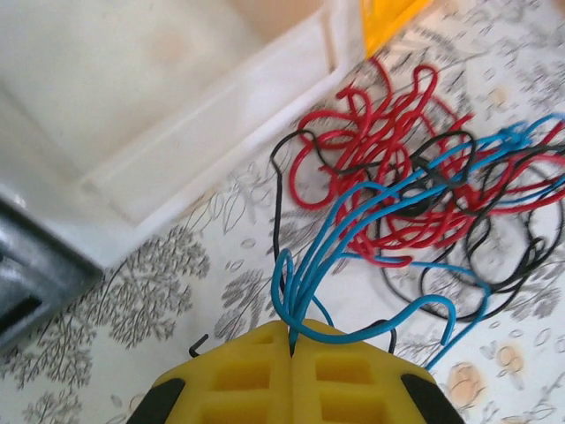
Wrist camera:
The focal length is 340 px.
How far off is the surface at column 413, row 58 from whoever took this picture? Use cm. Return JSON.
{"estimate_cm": 17.6}
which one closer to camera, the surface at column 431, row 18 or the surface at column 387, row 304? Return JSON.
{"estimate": "surface at column 387, row 304"}
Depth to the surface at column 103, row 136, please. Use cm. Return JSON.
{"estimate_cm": 13.7}
